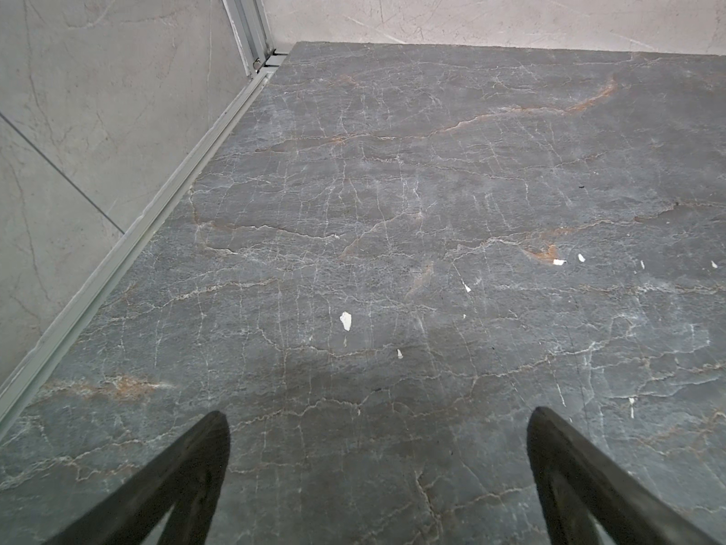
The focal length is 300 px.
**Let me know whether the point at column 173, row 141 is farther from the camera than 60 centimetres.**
No.

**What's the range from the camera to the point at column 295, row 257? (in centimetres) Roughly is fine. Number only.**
20

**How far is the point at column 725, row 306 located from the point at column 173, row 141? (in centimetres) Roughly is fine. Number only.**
44

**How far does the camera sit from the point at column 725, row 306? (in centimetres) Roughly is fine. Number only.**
15

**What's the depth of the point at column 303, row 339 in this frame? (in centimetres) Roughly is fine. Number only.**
17

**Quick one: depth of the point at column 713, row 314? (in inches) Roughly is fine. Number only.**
6

